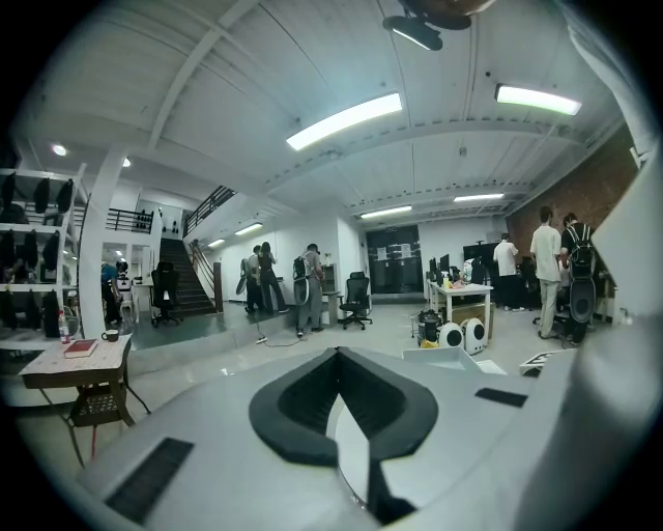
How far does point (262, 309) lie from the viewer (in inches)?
136.14

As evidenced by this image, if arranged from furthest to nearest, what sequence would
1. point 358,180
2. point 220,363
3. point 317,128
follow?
point 358,180
point 220,363
point 317,128

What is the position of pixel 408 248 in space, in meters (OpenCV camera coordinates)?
(2.325, -0.575, 4.601)

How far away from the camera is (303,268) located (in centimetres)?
267.6

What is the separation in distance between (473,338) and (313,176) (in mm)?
3353

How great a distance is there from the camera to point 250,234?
4.414 metres

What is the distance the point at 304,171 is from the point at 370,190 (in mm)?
1592

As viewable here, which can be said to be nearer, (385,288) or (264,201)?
(264,201)

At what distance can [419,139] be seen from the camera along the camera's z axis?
4.989 feet

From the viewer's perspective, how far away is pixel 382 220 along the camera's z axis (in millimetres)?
4623

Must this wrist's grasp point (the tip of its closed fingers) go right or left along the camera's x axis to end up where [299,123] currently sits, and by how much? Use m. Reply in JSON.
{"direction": "left", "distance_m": 0.416}

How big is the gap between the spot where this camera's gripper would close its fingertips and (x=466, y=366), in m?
0.376

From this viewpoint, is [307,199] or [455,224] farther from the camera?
[455,224]

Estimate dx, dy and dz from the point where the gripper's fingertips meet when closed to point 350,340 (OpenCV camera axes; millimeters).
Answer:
(252, 1111, 2213)

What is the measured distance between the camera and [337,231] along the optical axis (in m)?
3.327

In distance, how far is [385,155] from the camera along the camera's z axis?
206.8cm

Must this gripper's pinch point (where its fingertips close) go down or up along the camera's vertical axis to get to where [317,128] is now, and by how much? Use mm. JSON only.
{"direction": "up", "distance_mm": 1390}

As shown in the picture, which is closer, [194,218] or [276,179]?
[276,179]

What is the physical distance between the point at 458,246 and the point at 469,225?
0.793m

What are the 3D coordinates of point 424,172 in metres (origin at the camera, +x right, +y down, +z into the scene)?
(1.696, -1.775, 2.454)

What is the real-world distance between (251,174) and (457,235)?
554.3 cm

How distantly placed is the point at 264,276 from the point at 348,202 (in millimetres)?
2606

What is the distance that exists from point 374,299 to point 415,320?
3044mm

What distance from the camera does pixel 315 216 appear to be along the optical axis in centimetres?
354.5

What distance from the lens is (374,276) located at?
4989 millimetres

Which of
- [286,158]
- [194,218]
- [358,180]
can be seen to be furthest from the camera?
[194,218]

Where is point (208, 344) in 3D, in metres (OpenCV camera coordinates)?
(-1.720, 1.073, 1.681)
